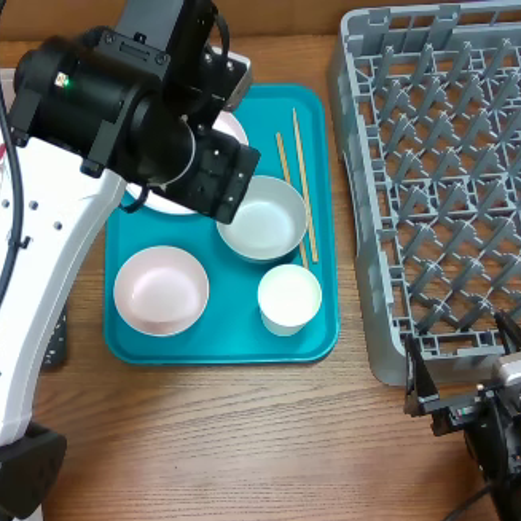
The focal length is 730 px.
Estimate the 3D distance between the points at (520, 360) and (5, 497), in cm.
53.7
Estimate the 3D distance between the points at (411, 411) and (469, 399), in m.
0.059
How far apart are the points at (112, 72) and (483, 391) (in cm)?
46.6
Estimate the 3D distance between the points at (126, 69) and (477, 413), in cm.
46.3
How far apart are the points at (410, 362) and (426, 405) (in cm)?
6.6
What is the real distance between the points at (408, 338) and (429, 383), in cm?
5.6
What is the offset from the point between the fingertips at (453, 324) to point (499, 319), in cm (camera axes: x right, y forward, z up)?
4.7, 0.0, 0.5
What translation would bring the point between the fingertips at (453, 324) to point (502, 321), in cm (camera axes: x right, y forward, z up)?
4.8, -0.7, 0.4
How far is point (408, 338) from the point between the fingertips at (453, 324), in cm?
5.1
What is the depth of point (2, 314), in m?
0.415
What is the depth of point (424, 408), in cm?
68.2
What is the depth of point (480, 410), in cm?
67.8
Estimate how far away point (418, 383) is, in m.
0.697
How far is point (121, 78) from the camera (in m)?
0.412
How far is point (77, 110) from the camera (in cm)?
41.3
